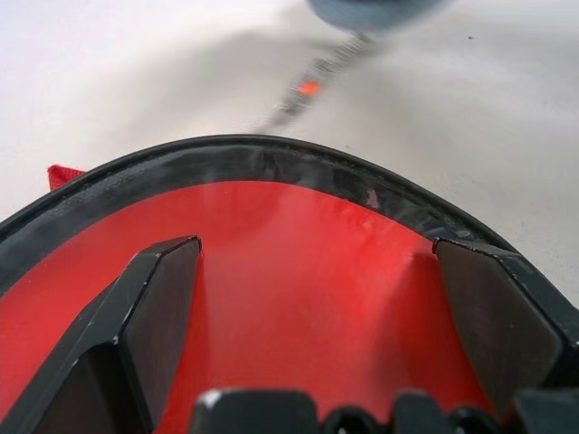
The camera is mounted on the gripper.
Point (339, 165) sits 12.6 cm from the camera.
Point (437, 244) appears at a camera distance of 10.4 cm.
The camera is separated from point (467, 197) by 13.1 cm.
